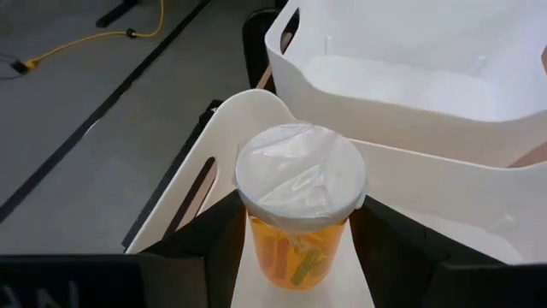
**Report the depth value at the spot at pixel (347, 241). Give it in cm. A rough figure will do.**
It's 18 centimeters away.

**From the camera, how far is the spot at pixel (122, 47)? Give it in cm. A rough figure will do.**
Approximately 197 centimeters.

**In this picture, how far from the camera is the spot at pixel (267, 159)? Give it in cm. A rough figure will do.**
The spot at pixel (267, 159) sits about 9 centimeters away.

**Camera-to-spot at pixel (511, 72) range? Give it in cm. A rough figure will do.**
I'd say 23 centimeters.

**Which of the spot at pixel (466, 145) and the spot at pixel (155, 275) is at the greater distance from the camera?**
The spot at pixel (466, 145) is deeper.

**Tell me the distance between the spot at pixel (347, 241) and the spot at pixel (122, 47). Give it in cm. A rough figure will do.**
Estimated: 228 centimeters.

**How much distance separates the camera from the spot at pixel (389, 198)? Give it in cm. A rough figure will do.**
Roughly 19 centimeters.

